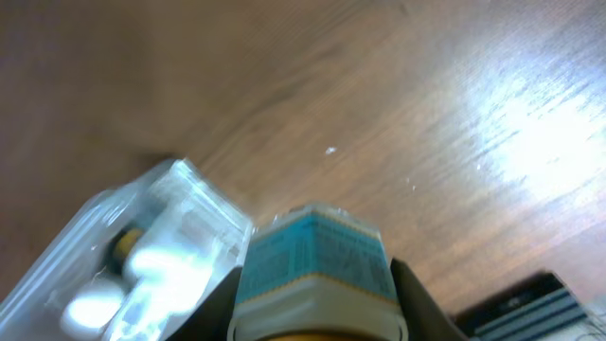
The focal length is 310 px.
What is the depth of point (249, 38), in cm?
24.0
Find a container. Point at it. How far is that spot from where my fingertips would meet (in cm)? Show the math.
Where the fingertips would meet: at (299, 282), depth: about 9.5 cm
Container: at (316, 289), depth: about 6.1 cm
Forward = object depth - fingertip depth = 6.1 - 9.5 = -3.4 cm
Right of the fingertips: about 0.3 cm
Down from the fingertips: about -1.1 cm
Total distance = sqrt(forward^2 + right^2 + down^2) = sqrt((-3.4)^2 + 0.3^2 + (-1.1)^2) = 3.6 cm
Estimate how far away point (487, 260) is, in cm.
31.8
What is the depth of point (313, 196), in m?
0.297
